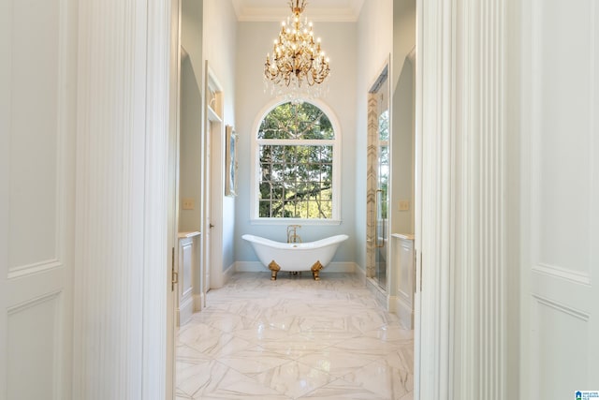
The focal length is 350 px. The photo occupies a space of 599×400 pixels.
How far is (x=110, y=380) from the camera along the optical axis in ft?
3.72

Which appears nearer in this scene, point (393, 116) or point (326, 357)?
point (326, 357)

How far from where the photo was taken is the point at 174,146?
1297mm

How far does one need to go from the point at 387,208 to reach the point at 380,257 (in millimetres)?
738

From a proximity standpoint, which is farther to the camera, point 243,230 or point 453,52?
point 243,230

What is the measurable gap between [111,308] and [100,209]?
0.32 meters

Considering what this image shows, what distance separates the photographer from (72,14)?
1.11 meters

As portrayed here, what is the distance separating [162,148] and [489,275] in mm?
1112

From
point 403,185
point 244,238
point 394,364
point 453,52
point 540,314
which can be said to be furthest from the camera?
point 244,238

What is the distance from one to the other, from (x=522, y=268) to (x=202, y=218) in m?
3.24

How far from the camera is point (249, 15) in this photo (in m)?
5.95

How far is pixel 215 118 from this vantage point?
4691 millimetres

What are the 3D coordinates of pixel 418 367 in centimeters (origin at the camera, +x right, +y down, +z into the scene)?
(43, 60, 126)

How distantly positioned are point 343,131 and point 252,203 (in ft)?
6.57

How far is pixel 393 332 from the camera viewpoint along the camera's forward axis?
325 centimetres

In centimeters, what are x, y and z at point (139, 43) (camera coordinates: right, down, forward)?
(-52, -51, 115)

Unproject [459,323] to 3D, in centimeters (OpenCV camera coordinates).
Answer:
(50, 39, 111)

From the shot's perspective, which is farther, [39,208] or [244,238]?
[244,238]

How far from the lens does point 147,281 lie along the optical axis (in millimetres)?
1164

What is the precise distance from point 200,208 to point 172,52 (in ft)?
8.64

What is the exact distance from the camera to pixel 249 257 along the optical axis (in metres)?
6.02

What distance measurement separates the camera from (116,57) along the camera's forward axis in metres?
1.14

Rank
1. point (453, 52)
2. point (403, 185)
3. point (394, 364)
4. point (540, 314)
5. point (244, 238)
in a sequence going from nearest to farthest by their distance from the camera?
point (540, 314)
point (453, 52)
point (394, 364)
point (403, 185)
point (244, 238)
